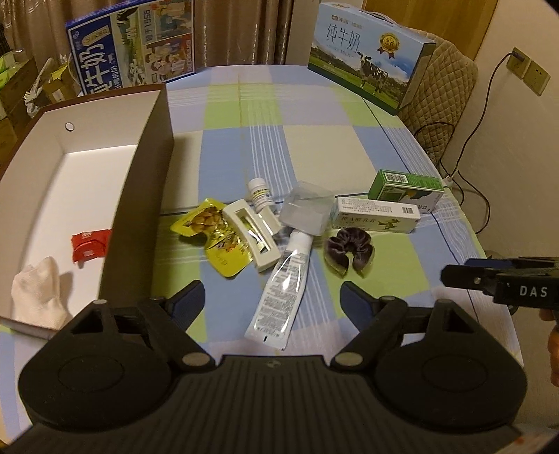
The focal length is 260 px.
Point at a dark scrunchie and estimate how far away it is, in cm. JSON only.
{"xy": [354, 240], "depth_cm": 29.9}
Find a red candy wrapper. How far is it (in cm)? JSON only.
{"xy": [88, 244], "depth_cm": 26.5}
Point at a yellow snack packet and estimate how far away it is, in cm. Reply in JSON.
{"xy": [227, 254], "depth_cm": 30.3}
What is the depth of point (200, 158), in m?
0.39
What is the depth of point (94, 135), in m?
0.35
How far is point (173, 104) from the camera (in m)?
0.47
